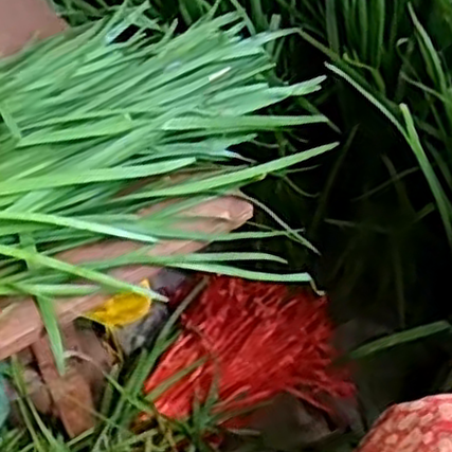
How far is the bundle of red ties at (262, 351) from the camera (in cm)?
86.9
